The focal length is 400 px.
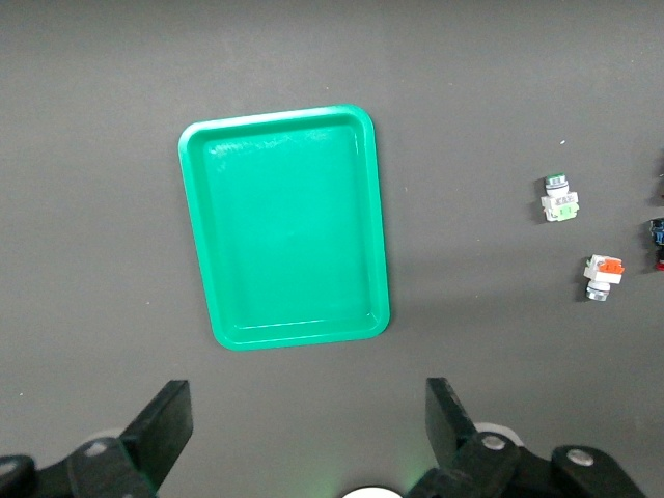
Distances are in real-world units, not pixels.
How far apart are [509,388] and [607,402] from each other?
6.49 inches

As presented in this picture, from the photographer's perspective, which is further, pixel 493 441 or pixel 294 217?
pixel 294 217

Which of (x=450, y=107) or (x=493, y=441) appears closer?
(x=493, y=441)

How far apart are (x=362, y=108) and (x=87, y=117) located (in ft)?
1.26

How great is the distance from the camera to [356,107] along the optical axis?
1.727ft

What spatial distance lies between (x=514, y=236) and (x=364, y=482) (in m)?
0.48

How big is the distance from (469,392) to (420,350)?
11.3 centimetres

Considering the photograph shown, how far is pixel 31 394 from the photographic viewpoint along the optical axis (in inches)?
25.88

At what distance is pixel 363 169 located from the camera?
55.2 cm

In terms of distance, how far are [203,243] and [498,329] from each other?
46.4 cm

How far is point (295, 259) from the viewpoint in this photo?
0.60 meters

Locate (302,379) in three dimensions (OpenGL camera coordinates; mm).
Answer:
(-53, -203, -647)

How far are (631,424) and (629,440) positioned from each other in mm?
29

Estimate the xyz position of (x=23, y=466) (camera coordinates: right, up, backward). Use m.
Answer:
(-0.076, -0.052, -0.098)

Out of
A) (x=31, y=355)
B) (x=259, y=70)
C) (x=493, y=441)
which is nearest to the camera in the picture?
(x=493, y=441)

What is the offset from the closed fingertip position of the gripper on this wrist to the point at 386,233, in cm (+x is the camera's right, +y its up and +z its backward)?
(8.6, 9.1, -42.7)

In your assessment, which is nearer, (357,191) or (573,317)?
(357,191)

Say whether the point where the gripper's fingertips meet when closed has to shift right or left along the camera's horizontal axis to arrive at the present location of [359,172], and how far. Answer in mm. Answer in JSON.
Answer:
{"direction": "right", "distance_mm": 45}

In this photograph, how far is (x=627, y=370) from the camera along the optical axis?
2.102ft

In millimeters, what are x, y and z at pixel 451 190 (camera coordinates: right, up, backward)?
(168, 91, -577)

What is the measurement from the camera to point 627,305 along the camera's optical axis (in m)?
0.62

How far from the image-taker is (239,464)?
68.6 centimetres

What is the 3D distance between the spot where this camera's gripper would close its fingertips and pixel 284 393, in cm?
52.2

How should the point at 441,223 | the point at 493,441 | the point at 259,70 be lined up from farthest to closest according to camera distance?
the point at 441,223, the point at 259,70, the point at 493,441

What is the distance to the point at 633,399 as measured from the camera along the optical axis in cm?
65.2

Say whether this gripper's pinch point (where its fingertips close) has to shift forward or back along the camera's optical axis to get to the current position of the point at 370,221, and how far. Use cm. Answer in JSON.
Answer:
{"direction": "forward", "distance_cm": 39.7}

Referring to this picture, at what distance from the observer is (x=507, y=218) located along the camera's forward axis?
0.59 meters
